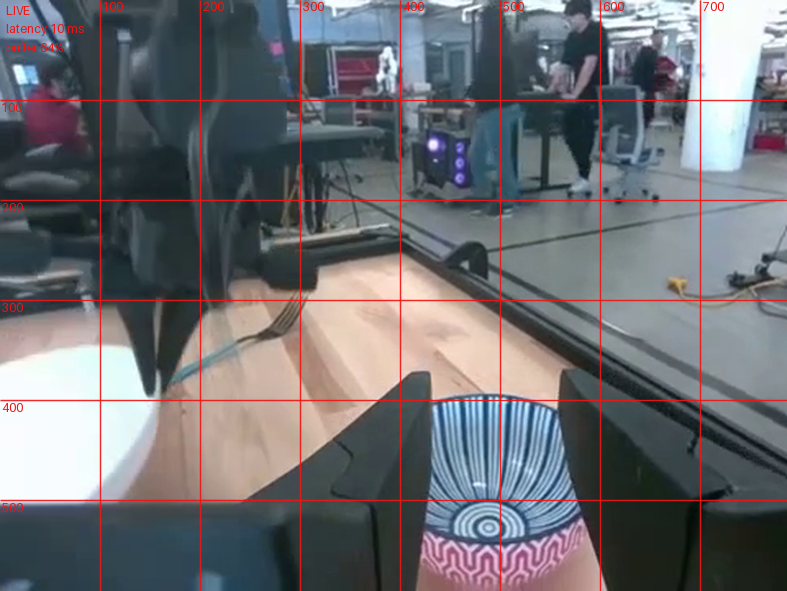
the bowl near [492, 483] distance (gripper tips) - 233 mm
